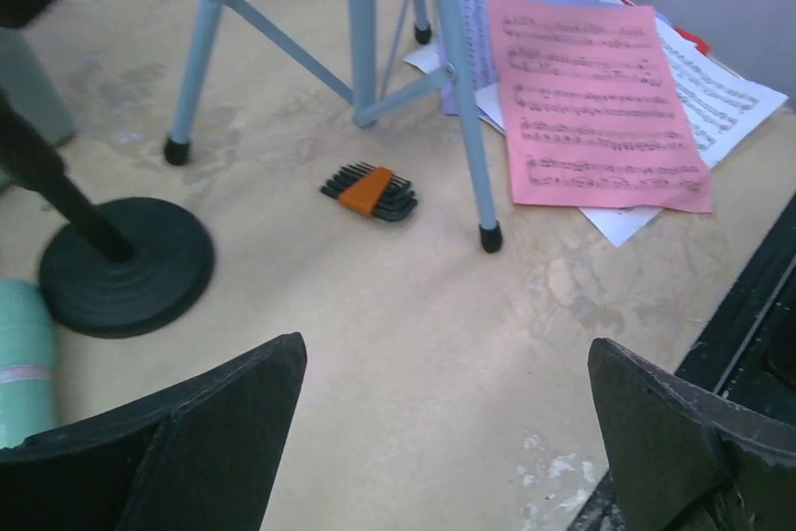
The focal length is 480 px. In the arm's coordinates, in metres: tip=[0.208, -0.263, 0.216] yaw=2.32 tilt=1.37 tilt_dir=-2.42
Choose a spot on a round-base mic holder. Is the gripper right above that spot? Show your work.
Round-base mic holder: at (113, 298)
Where the gripper would land: (414, 454)
Offset right in the picture ≈ -0.210 m
Offset up in the picture ≈ 0.090 m
Picture right, in the arm's axes = (cos(yaw), sin(yaw)) = (cos(2.32), sin(2.32)) = (-0.681, 0.732)
Picture up, in the arm's axes = (-sin(yaw), cos(yaw)) = (-0.732, -0.681)
Move = offset right * picture right + offset up * picture up = -0.210 * (-0.681, 0.732) + 0.090 * (-0.732, -0.681) = (0.077, -0.215) m
Target = tip + move = (0.208, -0.263) + (0.077, -0.215) = (0.285, -0.478) m
Length of the move = sqrt(0.077^2 + (-0.215)^2) = 0.228 m
Lined up (within 0.02 m)? 0.228 >= 0.02, so no
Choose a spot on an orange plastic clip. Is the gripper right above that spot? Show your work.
Orange plastic clip: at (360, 198)
Where the gripper would land: (414, 454)
Offset right in the picture ≈ -0.057 m
Offset up in the picture ≈ 0.193 m
Picture right, in the arm's axes = (cos(yaw), sin(yaw)) = (cos(2.32), sin(2.32)) = (-0.681, 0.732)
Picture up, in the arm's axes = (-sin(yaw), cos(yaw)) = (-0.732, -0.681)
Move = offset right * picture right + offset up * picture up = -0.057 * (-0.681, 0.732) + 0.193 * (-0.732, -0.681) = (-0.102, -0.173) m
Target = tip + move = (0.208, -0.263) + (-0.102, -0.173) = (0.106, -0.436) m
Length of the move = sqrt((-0.102)^2 + (-0.173)^2) = 0.201 m
Lined up (within 0.02 m)? 0.201 >= 0.02, so no
